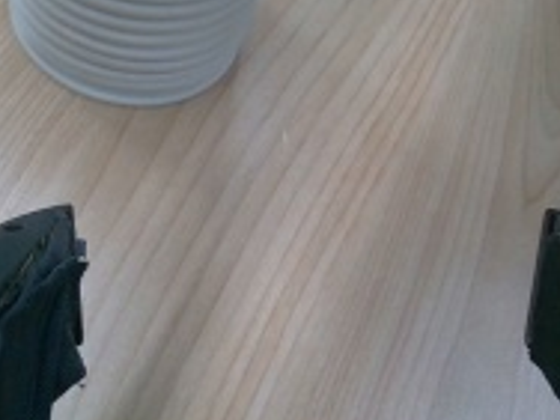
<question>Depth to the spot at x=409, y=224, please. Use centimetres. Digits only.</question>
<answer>19.9</answer>
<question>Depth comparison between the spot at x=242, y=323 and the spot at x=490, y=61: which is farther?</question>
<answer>spot at x=490, y=61</answer>
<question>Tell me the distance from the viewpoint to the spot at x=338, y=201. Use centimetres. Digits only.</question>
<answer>19.5</answer>
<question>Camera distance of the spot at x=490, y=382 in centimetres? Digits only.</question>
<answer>18.2</answer>
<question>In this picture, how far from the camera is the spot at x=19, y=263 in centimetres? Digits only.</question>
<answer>7.2</answer>
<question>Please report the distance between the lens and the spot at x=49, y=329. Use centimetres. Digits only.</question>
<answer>7.8</answer>
